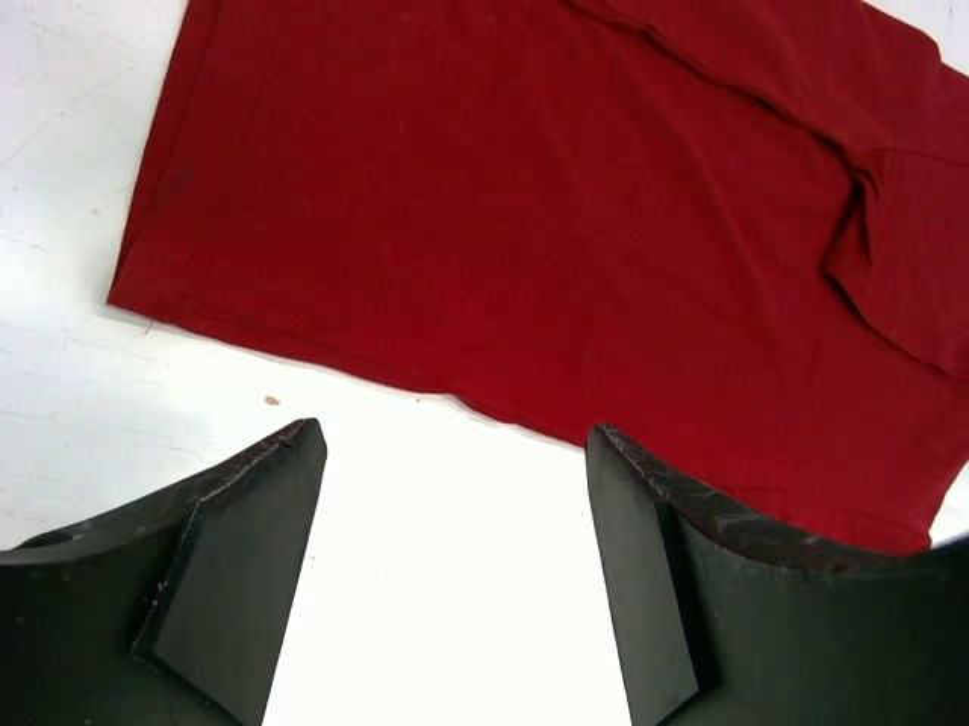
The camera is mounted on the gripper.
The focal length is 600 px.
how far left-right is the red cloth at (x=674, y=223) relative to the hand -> 5 inches to the right.
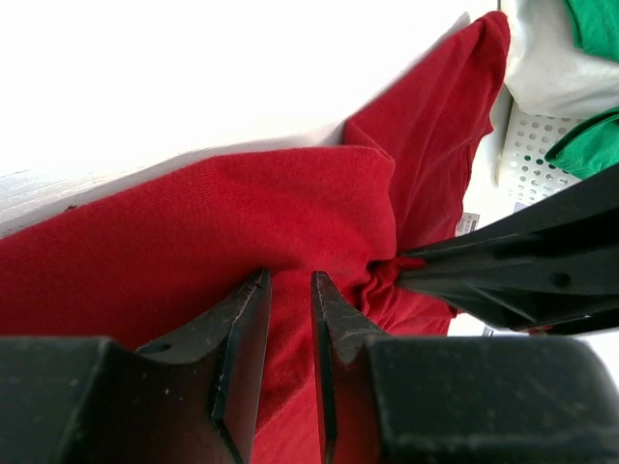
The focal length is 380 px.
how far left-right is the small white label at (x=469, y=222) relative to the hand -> 7 inches to the right.
